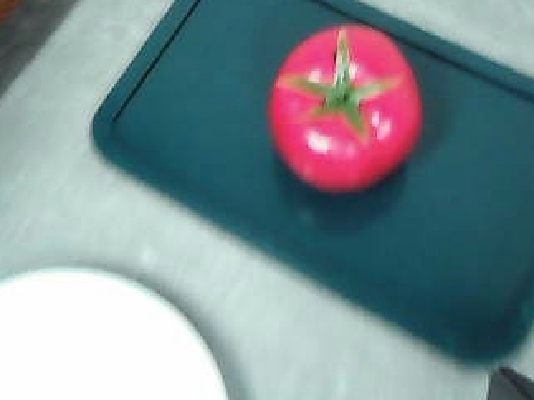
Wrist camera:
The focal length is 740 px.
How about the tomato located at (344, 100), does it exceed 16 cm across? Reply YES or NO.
NO
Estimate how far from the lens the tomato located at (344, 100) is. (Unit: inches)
14.1
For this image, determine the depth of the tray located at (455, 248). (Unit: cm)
39.5
